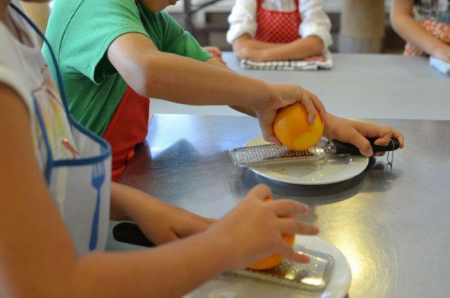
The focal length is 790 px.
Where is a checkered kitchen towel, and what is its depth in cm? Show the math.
Position in the image: (292, 63)
Opposite edges: (240, 66), (332, 62)
Apparent size = √((332 − 240)² + (66 − 62)²) = 92 px
Actual size ≈ 22.4 cm
Distance from the camera = focal length × actual size ÷ apparent size = 790 × 22.4 ÷ 92 = 192.3 cm
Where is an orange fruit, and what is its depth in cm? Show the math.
Position in the image: (273, 257)
Opposite edges: (262, 269), (290, 216)
Apparent size = √((290 − 262)² + (269 − 216)²) = 60 px
Actual size ≈ 7.1 cm
Distance from the camera = focal length × actual size ÷ apparent size = 790 × 7.1 ÷ 60 = 93.5 cm
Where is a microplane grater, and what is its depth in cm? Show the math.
Position in the image: (299, 156)
Opposite edges: (232, 157), (398, 145)
Apparent size = √((398 − 232)² + (157 − 145)²) = 166 px
Actual size ≈ 26.5 cm
Distance from the camera = focal length × actual size ÷ apparent size = 790 × 26.5 ÷ 166 = 126.1 cm
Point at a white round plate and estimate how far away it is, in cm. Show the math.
Position in the image: (312, 168)
Opposite edges: (250, 167), (363, 170)
Apparent size = √((363 − 250)² + (170 − 167)²) = 113 px
Actual size ≈ 17.5 cm
Distance from the camera = focal length × actual size ÷ apparent size = 790 × 17.5 ÷ 113 = 122.3 cm
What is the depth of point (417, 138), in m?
1.38
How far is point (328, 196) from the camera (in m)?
1.18
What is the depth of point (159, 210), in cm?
100.6
